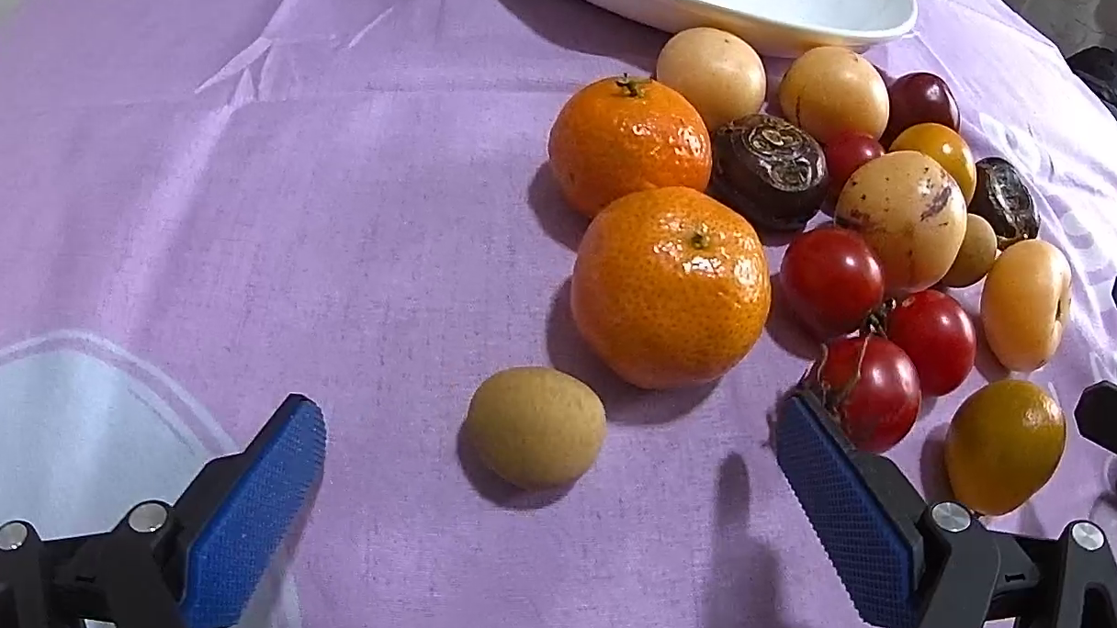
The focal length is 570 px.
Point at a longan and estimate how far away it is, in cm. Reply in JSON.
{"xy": [536, 427], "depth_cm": 11.1}
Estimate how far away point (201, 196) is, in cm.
16.1
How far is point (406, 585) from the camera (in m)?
0.103
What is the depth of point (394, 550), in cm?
10.7
